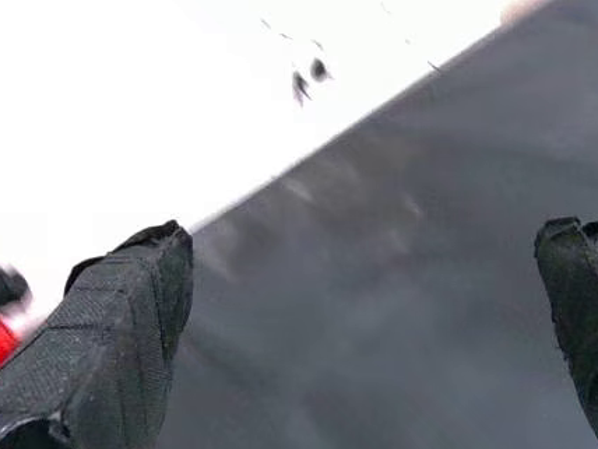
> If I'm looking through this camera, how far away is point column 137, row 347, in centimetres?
That's 7.8 cm.
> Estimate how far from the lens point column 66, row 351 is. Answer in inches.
Depth: 2.6 in.
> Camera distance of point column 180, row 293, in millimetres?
98 mm or so.
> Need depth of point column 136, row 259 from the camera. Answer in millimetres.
Point column 136, row 259 sits about 85 mm away.
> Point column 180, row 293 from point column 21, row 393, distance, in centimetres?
It comes to 3.9 cm.
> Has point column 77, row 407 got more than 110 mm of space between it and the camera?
No
